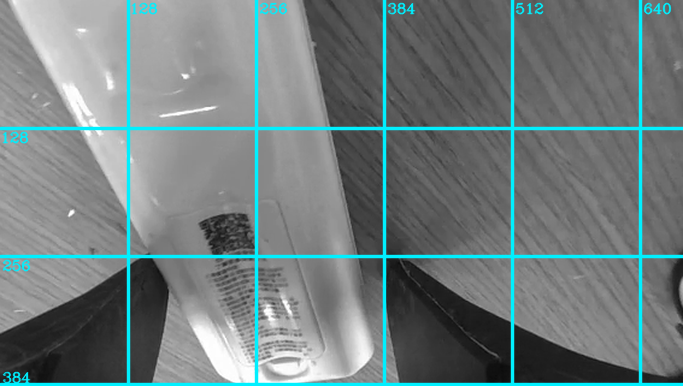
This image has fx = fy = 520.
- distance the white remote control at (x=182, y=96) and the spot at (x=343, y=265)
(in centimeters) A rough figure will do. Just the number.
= 6
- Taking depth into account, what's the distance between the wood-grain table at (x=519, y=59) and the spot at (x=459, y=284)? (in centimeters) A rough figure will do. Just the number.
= 7
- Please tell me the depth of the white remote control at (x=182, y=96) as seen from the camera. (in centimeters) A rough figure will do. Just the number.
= 9
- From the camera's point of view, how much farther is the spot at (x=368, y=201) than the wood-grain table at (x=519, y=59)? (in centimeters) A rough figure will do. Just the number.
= 2
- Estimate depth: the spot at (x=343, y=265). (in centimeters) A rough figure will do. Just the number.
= 13
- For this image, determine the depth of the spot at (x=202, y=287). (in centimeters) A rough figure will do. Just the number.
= 12
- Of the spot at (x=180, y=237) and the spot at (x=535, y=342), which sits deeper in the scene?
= spot at (x=180, y=237)
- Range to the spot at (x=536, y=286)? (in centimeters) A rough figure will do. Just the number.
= 16
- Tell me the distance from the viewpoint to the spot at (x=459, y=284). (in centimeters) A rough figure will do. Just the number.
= 16
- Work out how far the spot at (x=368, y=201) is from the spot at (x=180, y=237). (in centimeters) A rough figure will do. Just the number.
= 5
